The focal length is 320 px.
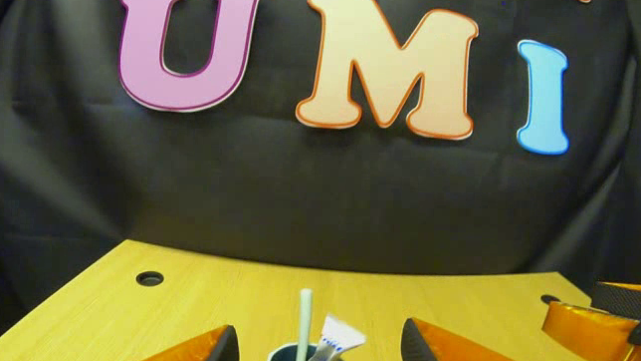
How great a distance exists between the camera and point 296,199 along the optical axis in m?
0.604

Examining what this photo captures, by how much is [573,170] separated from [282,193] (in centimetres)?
70.3

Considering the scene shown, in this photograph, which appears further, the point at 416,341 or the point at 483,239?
the point at 483,239

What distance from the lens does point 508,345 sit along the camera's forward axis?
0.403m

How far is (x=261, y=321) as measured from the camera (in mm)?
452

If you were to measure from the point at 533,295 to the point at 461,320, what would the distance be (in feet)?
0.789

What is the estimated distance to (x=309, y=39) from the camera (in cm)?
51.5

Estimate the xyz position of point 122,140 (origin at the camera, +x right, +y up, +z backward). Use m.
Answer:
(-0.390, 0.094, -0.539)

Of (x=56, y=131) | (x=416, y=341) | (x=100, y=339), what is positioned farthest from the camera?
(x=56, y=131)

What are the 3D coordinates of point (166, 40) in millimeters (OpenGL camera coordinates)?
(-283, 296, -487)

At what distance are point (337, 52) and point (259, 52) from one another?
0.139m

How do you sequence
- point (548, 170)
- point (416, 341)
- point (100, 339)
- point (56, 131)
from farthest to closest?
point (548, 170)
point (56, 131)
point (100, 339)
point (416, 341)

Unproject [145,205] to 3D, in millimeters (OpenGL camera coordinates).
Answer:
(-363, -57, -589)

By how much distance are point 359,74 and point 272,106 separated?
0.555ft

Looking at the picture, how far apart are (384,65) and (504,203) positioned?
16.45 inches

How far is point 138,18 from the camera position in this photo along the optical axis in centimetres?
46.3

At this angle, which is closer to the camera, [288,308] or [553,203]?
[288,308]

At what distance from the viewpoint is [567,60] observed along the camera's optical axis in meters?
0.535

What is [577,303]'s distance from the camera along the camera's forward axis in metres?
0.505

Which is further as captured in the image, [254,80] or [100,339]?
[254,80]

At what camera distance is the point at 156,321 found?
39.8 centimetres

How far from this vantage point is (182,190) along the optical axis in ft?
1.914

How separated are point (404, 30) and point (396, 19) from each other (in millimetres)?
28
